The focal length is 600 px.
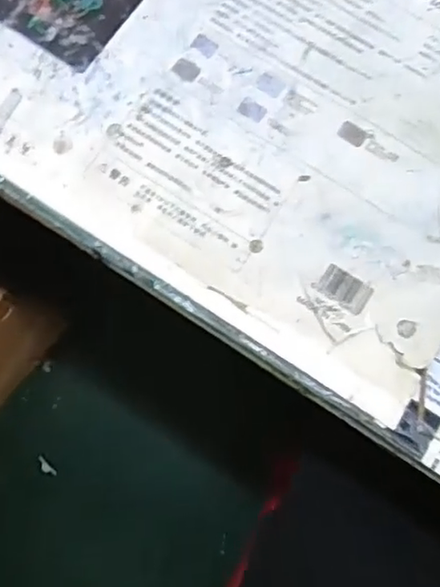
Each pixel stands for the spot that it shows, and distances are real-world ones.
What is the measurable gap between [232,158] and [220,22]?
0.375 ft

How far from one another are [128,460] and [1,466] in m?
0.223

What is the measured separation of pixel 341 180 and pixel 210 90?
12.0 centimetres

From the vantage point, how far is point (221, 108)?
435mm

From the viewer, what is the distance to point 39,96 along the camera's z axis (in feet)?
1.431

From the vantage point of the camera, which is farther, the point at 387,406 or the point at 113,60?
the point at 113,60

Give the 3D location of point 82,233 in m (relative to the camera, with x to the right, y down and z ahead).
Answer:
(-0.096, -0.043, 0.422)

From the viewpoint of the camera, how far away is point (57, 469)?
3.757 feet

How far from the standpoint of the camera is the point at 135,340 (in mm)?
1196

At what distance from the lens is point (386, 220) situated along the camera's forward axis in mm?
419

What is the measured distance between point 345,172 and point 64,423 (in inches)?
35.15

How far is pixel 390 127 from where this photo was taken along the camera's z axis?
1.425 ft

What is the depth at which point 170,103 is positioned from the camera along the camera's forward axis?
17.13 inches

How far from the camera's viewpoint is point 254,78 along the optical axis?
0.439m

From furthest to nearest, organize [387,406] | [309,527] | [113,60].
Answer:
[309,527], [113,60], [387,406]

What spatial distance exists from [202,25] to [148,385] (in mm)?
852

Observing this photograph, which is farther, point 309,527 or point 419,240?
point 309,527

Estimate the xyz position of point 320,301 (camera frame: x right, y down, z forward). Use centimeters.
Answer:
(6.9, 0.4, 41.0)

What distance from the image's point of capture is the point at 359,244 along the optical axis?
0.418 metres

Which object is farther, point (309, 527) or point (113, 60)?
point (309, 527)

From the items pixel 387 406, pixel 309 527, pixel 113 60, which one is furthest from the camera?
pixel 309 527

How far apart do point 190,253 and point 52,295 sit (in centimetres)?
77.8

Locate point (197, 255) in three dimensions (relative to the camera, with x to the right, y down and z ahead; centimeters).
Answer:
(-1.5, -2.8, 41.9)
